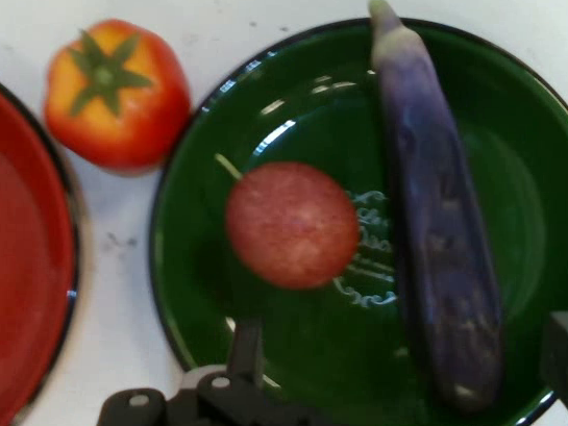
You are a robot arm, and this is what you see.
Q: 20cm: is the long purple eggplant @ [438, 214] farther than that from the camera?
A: yep
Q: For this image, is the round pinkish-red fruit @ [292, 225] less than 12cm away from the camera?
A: nope
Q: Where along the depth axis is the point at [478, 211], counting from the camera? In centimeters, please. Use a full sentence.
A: The camera sees the point at [478, 211] at a depth of 30.5cm.
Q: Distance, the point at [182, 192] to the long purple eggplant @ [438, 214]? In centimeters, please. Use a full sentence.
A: The distance from the point at [182, 192] to the long purple eggplant @ [438, 214] is 12.9cm.
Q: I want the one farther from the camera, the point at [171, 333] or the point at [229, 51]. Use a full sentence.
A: Looking at the point at [171, 333] and the point at [229, 51], the one further back is the point at [229, 51].
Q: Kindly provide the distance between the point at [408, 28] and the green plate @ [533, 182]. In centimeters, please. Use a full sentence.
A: From the point at [408, 28] to the green plate @ [533, 182] it is 10.3cm.
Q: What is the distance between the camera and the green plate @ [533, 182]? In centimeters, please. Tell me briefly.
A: The depth of the green plate @ [533, 182] is 33.0cm.
